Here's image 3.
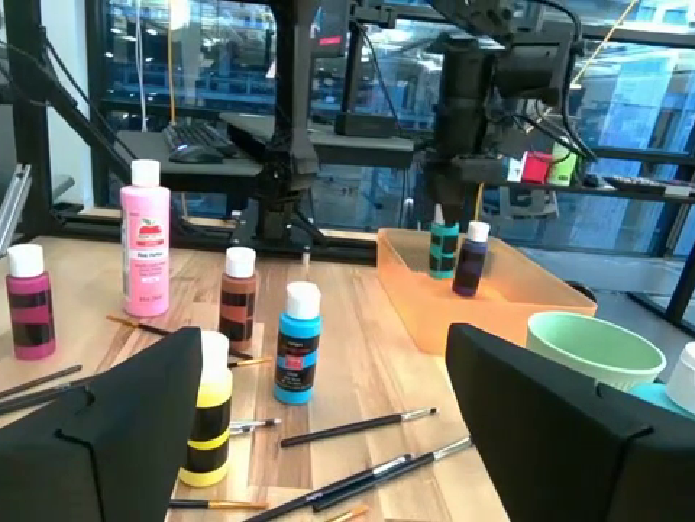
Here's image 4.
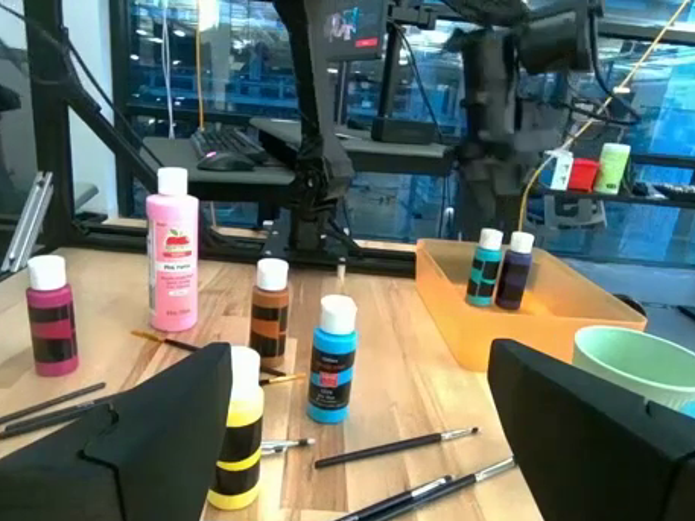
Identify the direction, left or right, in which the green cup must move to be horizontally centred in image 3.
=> left
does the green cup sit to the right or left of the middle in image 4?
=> right
